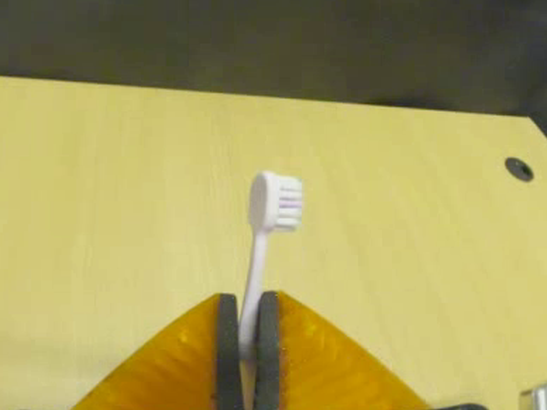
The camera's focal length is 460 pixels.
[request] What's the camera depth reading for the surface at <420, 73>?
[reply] 617 mm.
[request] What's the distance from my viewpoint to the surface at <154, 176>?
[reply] 470 mm.
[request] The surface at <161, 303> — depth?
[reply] 380 mm.
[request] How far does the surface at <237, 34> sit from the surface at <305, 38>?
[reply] 91 mm.
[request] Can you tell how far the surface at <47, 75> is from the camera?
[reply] 544 mm.
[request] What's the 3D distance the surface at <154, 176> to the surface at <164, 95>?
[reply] 162 mm.
